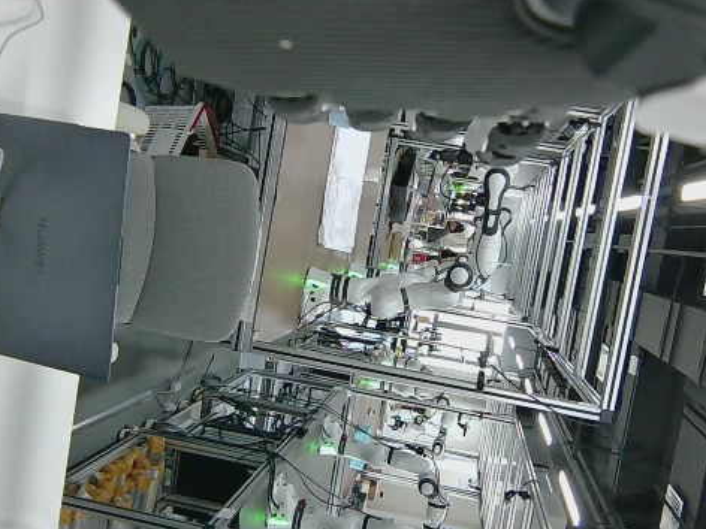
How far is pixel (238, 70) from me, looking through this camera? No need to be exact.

11 cm

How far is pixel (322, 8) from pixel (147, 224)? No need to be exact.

122 cm

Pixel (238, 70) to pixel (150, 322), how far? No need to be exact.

122 cm

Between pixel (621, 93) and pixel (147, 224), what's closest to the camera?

pixel (621, 93)

